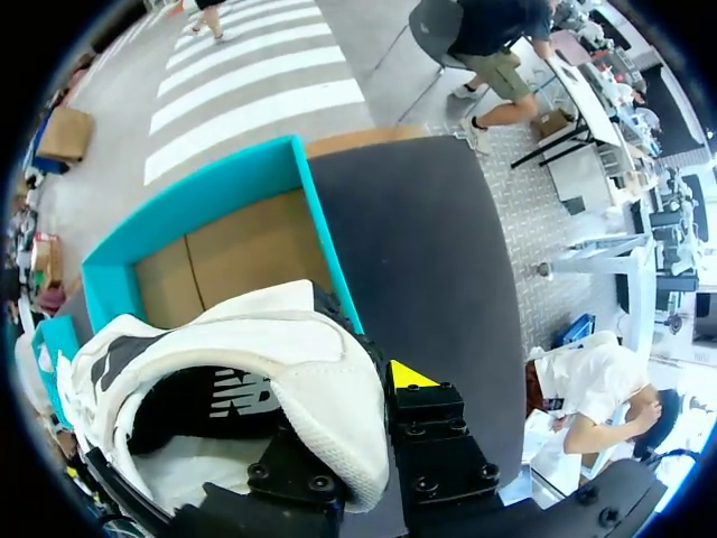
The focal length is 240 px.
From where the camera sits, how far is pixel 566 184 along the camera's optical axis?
128.3 cm

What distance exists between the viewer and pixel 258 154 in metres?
0.19

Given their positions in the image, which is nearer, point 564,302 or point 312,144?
point 312,144

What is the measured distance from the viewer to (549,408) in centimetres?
63.6

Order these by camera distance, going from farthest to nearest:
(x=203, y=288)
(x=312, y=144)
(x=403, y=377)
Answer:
(x=312, y=144), (x=203, y=288), (x=403, y=377)

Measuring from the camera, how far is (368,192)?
344 millimetres

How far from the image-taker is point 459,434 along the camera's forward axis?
63 millimetres

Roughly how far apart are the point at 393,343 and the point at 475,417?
0.853 feet

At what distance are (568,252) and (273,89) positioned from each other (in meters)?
2.40

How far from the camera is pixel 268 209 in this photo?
12.09 inches

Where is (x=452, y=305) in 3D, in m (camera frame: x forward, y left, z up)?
(0.373, -0.128, -0.049)

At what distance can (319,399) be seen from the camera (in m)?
0.06

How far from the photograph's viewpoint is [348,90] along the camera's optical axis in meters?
1.10

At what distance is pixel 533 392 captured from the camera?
0.71 meters

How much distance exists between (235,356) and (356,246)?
28.6 cm

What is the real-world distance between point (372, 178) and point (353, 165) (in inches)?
1.46

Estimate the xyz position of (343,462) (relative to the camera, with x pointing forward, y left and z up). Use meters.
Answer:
(0.052, 0.009, -0.054)

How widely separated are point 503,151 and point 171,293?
5.898 feet

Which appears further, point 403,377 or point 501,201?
point 501,201

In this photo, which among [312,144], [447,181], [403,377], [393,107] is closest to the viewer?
[403,377]

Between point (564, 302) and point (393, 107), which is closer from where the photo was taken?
point (393, 107)

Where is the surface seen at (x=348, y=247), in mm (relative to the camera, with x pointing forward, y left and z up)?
(340, 37, 42)

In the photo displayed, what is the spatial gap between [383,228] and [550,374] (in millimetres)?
871
